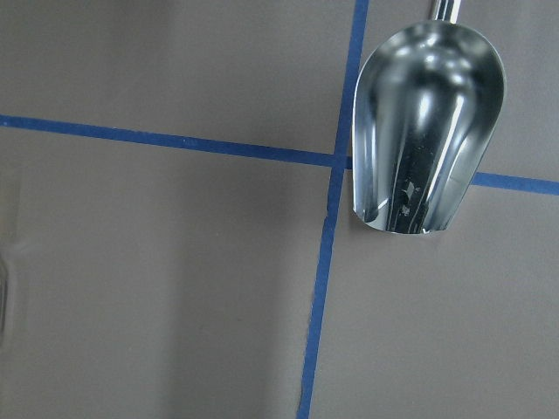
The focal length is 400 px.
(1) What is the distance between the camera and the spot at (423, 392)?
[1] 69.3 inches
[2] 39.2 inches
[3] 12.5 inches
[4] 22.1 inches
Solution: [3]
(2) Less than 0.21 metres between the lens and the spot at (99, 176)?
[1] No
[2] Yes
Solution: [1]
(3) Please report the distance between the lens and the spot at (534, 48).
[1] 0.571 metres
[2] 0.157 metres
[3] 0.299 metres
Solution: [3]
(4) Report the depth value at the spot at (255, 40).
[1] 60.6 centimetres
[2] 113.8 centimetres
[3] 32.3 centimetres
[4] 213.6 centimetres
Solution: [3]
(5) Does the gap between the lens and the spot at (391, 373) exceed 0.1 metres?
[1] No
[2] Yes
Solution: [2]
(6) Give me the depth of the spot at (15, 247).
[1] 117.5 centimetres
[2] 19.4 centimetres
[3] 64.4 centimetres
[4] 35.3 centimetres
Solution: [4]
